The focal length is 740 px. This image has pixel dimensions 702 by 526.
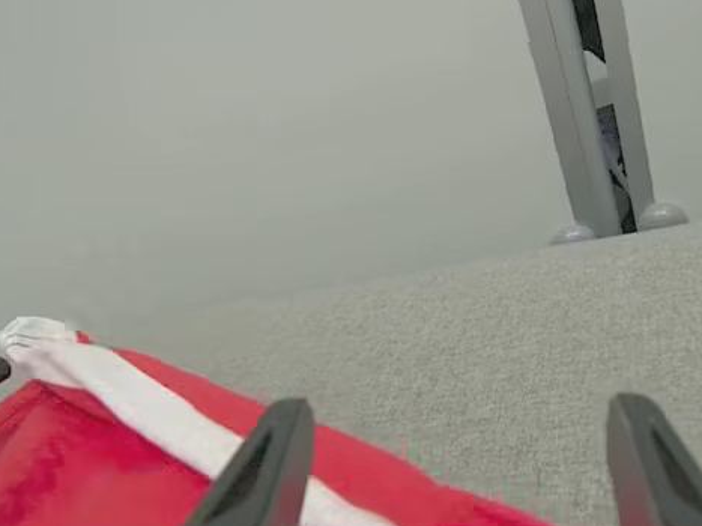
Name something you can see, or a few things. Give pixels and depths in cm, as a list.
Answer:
- grey upright post (571, 54): 54.3 cm

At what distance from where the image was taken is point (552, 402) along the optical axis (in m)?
0.207

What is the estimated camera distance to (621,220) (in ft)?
1.970

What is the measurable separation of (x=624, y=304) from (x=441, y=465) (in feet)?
0.306

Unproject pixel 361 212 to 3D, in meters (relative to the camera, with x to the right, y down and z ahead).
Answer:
(0.009, -0.042, 0.646)

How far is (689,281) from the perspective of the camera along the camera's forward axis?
247mm

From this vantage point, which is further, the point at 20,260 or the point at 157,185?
the point at 20,260

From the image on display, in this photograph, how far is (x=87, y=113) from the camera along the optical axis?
2.217 ft

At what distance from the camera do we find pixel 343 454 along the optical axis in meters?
0.199

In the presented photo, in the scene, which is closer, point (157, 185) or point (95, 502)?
point (95, 502)

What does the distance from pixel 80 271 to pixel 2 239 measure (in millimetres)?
80

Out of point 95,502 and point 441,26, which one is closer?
point 95,502

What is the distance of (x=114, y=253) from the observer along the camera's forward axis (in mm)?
744

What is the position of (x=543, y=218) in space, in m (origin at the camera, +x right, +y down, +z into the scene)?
(0.157, -0.037, 0.601)

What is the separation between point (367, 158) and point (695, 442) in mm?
473

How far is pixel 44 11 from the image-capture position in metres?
0.641

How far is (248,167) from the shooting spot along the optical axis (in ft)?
2.154

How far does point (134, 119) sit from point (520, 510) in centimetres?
56.8
